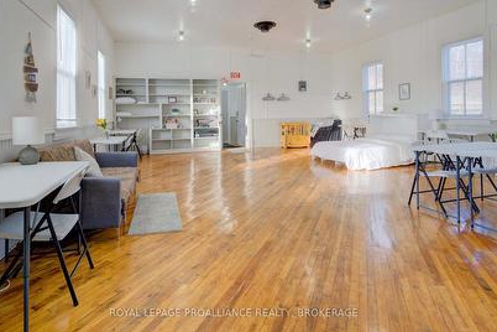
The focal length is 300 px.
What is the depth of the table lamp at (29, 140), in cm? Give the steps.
Endpoints: (28, 116), (28, 165)
Actual size ≈ 37.6 cm
Size in pixels = 165 - 116 = 49 px
Distance from the camera = focal length × actual size / size in pixels = 300 × 37.6 / 49 = 230.2 cm
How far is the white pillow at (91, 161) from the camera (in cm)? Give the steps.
Endpoints: (77, 146), (97, 177)
Actual size ≈ 38.0 cm
Size in pixels = √((97 - 77)² + (177 - 146)²) = 37 px
Distance from the camera = focal length × actual size / size in pixels = 300 × 38.0 / 37 = 308.1 cm
